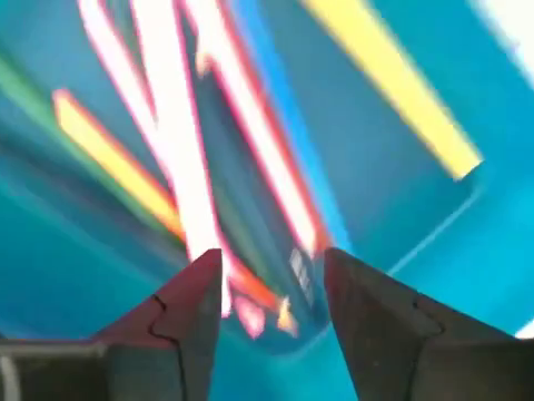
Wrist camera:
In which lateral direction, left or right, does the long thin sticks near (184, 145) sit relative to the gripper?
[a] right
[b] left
[b] left
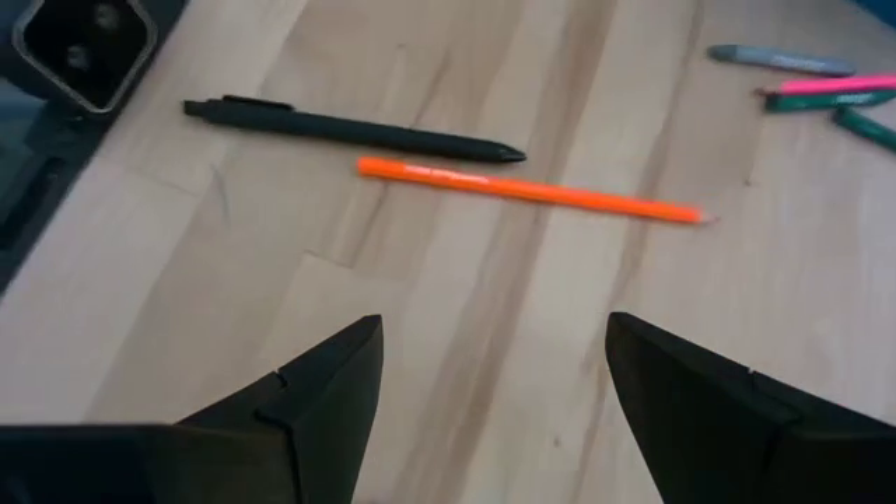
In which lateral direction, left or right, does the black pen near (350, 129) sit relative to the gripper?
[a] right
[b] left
[b] left
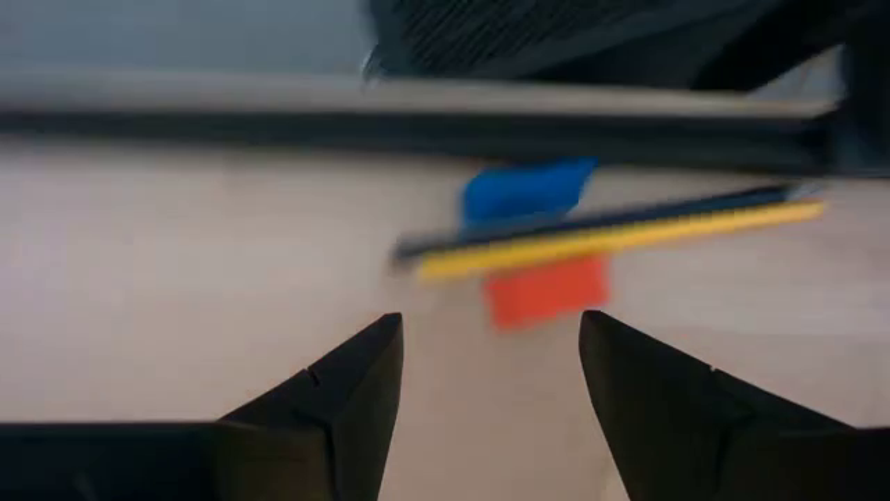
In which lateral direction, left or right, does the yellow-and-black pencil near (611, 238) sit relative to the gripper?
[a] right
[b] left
[a] right
